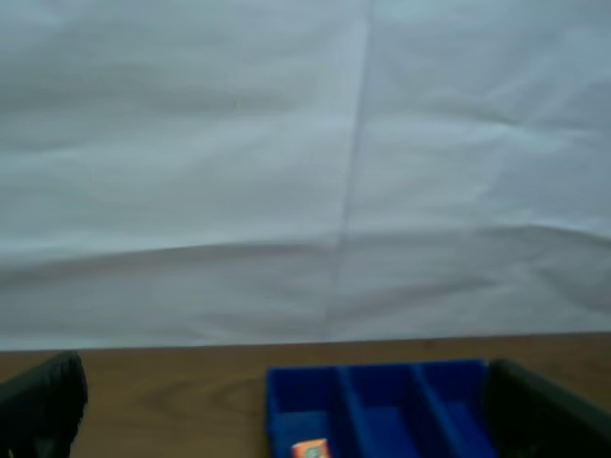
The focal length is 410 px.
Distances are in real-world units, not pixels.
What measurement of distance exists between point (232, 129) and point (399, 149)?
0.22 m

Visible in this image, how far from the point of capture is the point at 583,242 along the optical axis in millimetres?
683

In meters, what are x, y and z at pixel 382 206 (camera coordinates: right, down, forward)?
(0.107, -0.031, 0.589)

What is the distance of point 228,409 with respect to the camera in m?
0.56

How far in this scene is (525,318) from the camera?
0.73 metres

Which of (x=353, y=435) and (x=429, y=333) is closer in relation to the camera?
(x=353, y=435)

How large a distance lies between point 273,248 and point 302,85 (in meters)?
0.22

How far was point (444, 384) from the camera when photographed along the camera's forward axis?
1.913ft

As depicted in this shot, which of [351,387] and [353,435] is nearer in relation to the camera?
[353,435]

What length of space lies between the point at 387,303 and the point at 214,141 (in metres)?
0.37

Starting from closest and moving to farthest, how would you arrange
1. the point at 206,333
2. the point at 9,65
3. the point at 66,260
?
the point at 9,65, the point at 66,260, the point at 206,333

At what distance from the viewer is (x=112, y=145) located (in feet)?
1.64

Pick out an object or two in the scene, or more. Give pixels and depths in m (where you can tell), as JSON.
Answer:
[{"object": "tray", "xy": [379, 379], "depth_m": 0.559}, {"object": "orange candy", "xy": [311, 448]}]

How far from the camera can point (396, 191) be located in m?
0.58

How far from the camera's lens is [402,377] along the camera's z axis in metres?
0.56

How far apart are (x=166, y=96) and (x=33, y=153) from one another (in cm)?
18.1

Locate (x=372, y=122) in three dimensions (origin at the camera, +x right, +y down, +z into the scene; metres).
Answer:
(0.086, -0.138, 0.542)

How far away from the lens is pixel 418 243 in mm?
626
